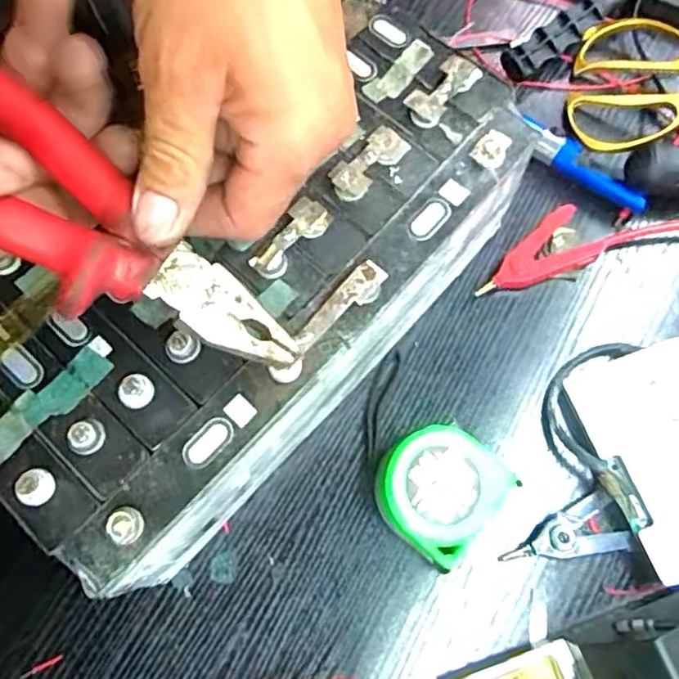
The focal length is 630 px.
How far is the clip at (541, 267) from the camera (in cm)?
40.2
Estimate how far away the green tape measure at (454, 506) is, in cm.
34.4
